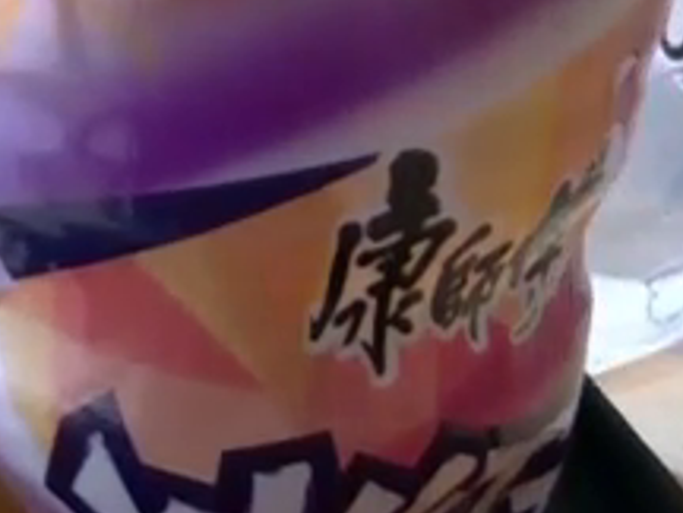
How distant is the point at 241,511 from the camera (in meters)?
0.072

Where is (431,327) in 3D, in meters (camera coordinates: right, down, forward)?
(0.005, 0.005, 0.070)

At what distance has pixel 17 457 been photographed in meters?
0.070

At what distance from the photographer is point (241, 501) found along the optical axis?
0.071m

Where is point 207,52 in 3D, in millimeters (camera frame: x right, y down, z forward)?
(-8, -11, 58)

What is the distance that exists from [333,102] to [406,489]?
0.099 ft

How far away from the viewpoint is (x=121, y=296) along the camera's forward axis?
64mm

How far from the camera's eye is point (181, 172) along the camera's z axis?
0.061 metres

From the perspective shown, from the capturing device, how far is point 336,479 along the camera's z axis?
7.3 centimetres

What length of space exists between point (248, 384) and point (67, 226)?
0.61 inches

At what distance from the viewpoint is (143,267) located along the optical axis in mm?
63

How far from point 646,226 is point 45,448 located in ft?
2.206

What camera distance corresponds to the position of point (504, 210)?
0.227 feet

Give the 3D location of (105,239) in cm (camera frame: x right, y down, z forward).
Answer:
(-1.5, -0.1, 6.3)

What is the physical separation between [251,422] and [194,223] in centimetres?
1.5

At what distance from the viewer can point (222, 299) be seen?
6.4 cm

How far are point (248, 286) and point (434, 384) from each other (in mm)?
16

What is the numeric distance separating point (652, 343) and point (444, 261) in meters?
0.542
